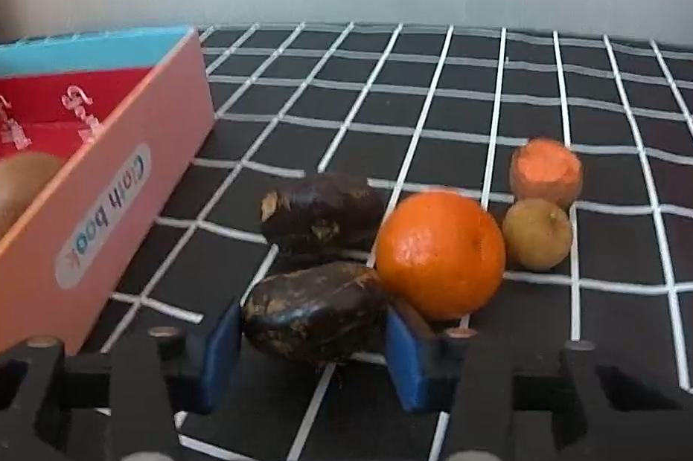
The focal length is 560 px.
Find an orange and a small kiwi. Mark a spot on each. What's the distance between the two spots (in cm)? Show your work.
Orange: pixel (438, 247), depth ≈ 16.4 cm
Small kiwi: pixel (538, 230), depth ≈ 18.2 cm
Offset in the image plane ≈ 4.1 cm
Depth offset = 18.2 − 16.4 = 1.8 cm
Straight-line distance = √(offset in the image plane² + depth offset²) = √(4.1² + 1.8²) = 4.5 cm
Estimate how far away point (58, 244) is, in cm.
16.9
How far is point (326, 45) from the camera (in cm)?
39.1
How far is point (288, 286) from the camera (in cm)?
13.2
